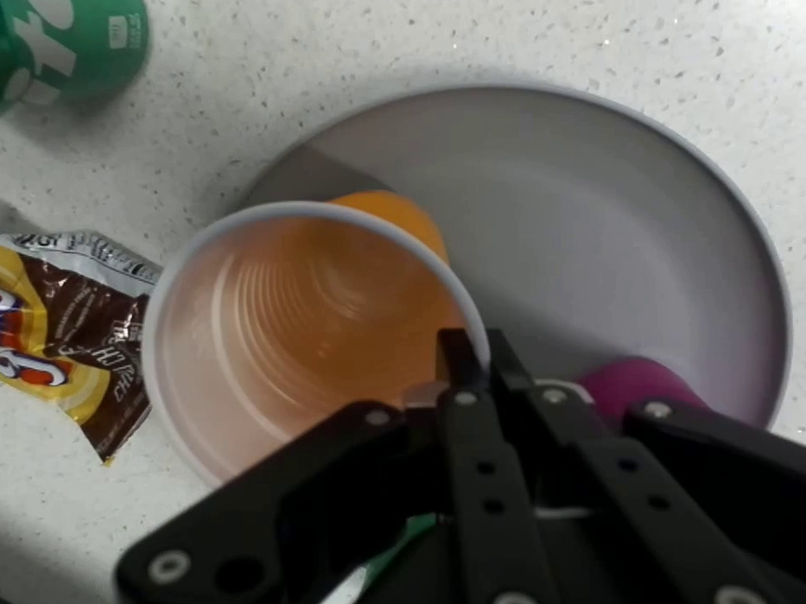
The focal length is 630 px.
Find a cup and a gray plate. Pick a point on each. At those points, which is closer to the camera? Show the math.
Cup: pixel (282, 314), depth ≈ 21.6 cm
Gray plate: pixel (612, 257), depth ≈ 26.7 cm
Compare the depths: 21.6 < 26.7
Answer: cup
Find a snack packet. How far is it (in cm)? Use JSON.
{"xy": [36, 295], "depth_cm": 28.3}
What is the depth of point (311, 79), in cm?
25.4
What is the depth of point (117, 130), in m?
0.274
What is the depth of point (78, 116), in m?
0.274
